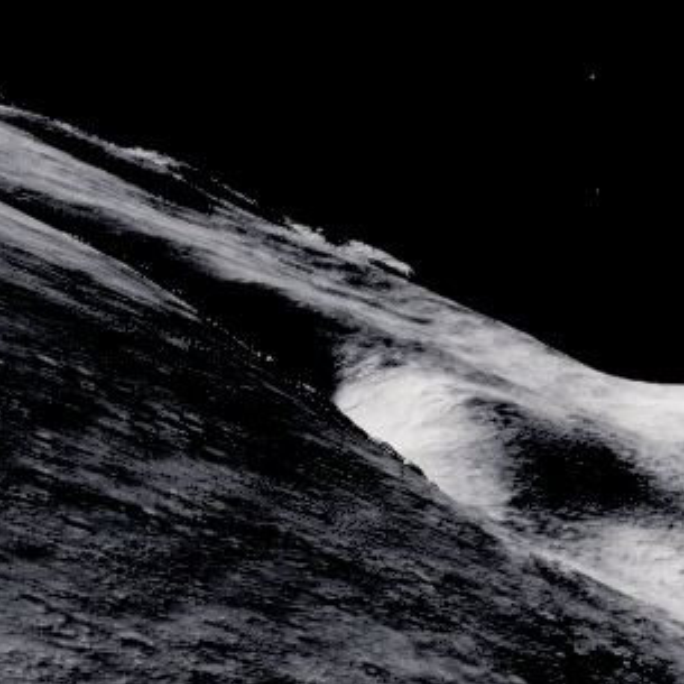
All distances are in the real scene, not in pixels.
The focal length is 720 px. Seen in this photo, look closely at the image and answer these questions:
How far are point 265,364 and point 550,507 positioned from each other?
49171mm

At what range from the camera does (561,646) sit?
815 inches

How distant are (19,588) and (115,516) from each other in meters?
3.40

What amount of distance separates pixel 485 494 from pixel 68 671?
2567 inches

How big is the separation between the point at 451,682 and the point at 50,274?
19.4 meters

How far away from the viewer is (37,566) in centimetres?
1090

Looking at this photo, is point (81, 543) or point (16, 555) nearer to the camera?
point (16, 555)

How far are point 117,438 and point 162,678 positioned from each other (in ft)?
26.3

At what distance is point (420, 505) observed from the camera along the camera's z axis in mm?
26912

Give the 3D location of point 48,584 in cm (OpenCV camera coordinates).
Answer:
(-401, 349, 1062)

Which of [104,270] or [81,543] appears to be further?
[104,270]

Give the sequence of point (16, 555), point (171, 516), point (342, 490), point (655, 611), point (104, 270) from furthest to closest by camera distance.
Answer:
point (655, 611) → point (104, 270) → point (342, 490) → point (171, 516) → point (16, 555)

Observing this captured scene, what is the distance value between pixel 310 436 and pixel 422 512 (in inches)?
197

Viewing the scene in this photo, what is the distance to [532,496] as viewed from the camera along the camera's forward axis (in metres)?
74.8

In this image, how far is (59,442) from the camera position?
15.3 metres

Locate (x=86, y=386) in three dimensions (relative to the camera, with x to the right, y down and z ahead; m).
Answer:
(-6.10, 1.27, 18.99)

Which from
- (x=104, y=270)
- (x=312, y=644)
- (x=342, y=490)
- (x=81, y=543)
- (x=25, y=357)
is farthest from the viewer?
(x=104, y=270)

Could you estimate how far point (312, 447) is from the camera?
996 inches

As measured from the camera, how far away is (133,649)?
400 inches

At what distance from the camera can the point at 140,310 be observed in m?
28.8

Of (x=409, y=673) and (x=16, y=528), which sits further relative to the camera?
(x=409, y=673)

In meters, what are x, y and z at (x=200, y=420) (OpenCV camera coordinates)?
(-3.84, 2.41, 21.35)

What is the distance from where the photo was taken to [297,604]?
14.2 meters
